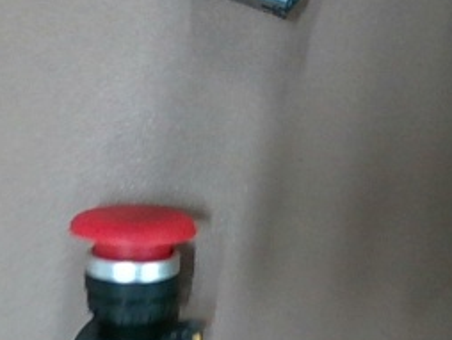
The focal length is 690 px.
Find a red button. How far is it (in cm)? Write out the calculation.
Pixel: (127, 232)
Edges: (72, 233), (194, 233)
Size in the image = 194 - 72 = 122 px
Actual size ≈ 3.6 cm
Depth = focal length × actual size / size in the image = 690 × 3.6 / 122 = 20.4 cm
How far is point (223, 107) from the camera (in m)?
0.23
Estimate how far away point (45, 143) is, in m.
0.23
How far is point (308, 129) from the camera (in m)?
0.23
